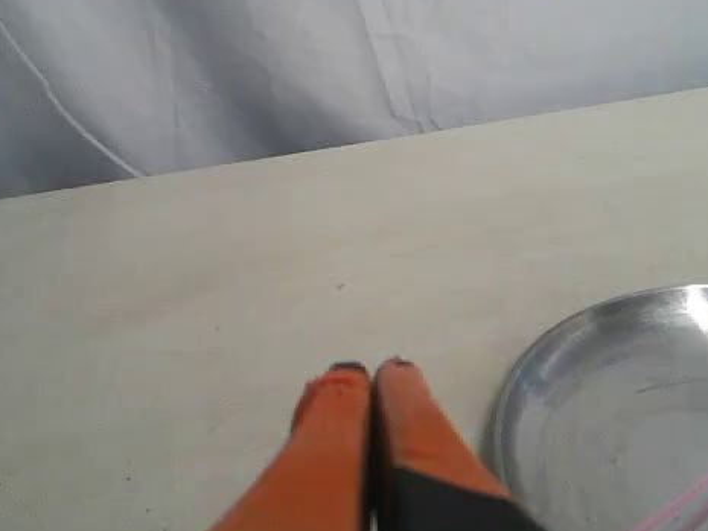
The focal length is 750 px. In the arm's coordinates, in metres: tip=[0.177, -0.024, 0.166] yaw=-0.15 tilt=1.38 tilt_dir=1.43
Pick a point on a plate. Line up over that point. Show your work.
Plate: at (562, 403)
Going straight down, the gripper lands: below the image
Offset right in the image ≈ 0.088 m
Offset up in the image ≈ 0.177 m
Image right, in the arm's axes = (cos(yaw), sin(yaw)) = (cos(-0.15), sin(-0.15)) = (0.989, -0.149)
Image up, in the arm's axes = (-sin(yaw), cos(yaw)) = (0.149, 0.989)
Move = offset right * image right + offset up * image up = 0.088 * (0.989, -0.149) + 0.177 * (0.149, 0.989) = (0.113, 0.162) m
Target = tip + move = (0.177, -0.024) + (0.113, 0.162) = (0.290, 0.138) m
Distance to move = sqrt(0.113^2 + 0.162^2) = 0.198 m
Already lined up (within 0.02 m)? 0.198 >= 0.02, so no
